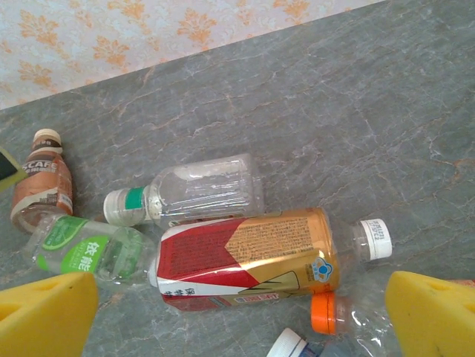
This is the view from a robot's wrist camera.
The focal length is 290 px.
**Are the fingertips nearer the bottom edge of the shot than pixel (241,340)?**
no

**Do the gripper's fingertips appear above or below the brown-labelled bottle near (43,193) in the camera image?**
below

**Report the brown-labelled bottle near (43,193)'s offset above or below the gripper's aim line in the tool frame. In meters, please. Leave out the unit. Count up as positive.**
-0.085

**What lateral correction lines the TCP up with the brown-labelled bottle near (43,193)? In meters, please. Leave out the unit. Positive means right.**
-0.219

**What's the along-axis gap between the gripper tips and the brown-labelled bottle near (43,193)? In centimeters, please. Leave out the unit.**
21.0

